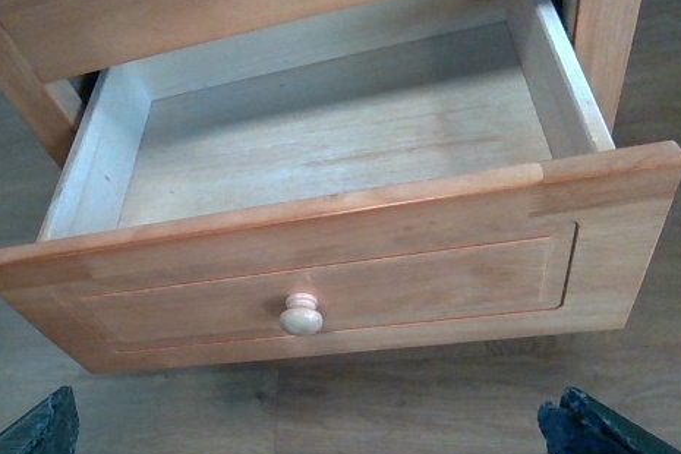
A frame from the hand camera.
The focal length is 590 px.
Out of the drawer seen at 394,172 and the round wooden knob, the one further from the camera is the drawer.
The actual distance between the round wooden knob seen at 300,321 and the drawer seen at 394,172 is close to six inches.
